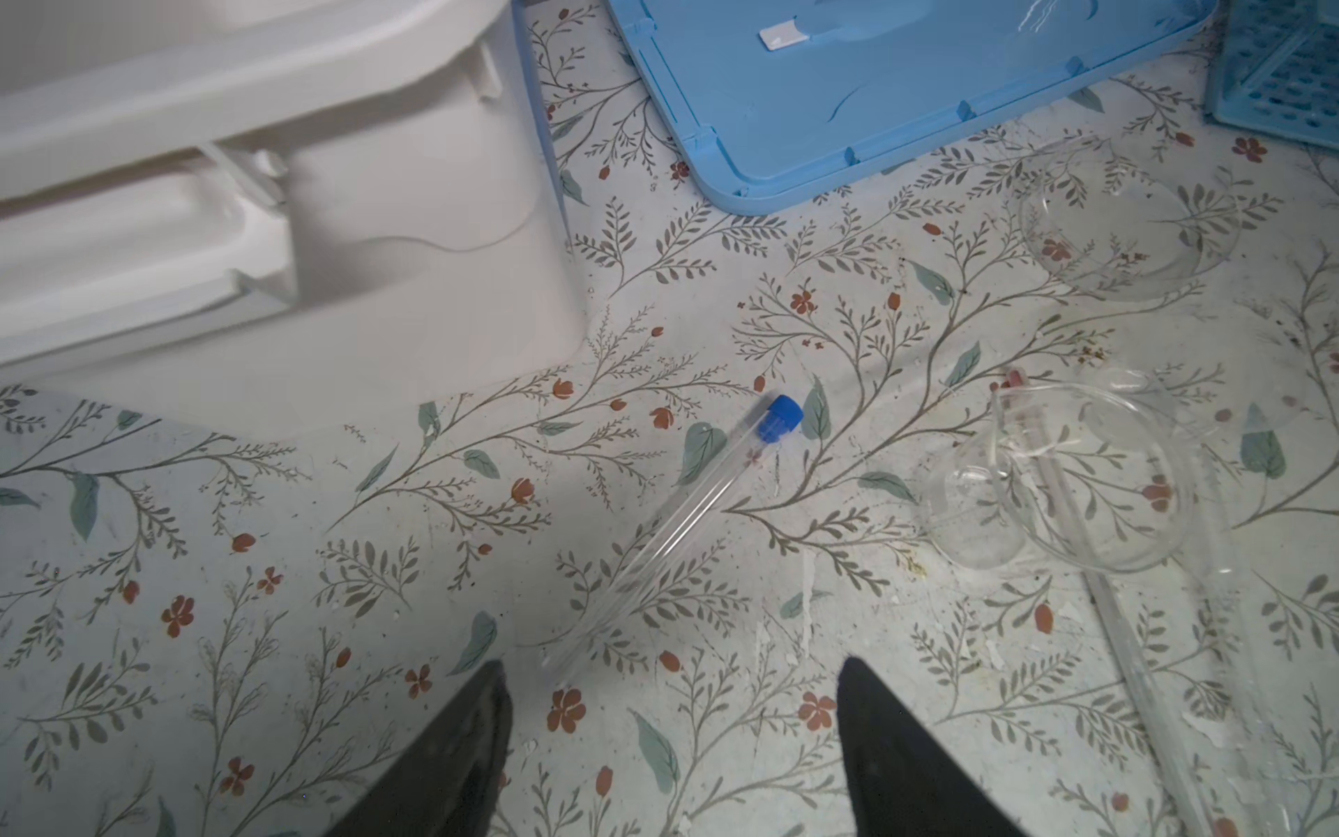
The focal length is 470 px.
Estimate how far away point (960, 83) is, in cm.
28.8
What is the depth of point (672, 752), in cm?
19.2
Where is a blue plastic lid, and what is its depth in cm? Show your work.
Location: (783, 416)
Edge pixels: (760, 438), (796, 402)
Apparent size = sqrt((796 - 760)^2 + (438 - 402)^2) = 51 px
Real size: about 2.3 cm
Depth = focal length * real size / apparent size = 470 * 2.3 / 51 = 21.2 cm
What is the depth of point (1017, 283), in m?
0.248
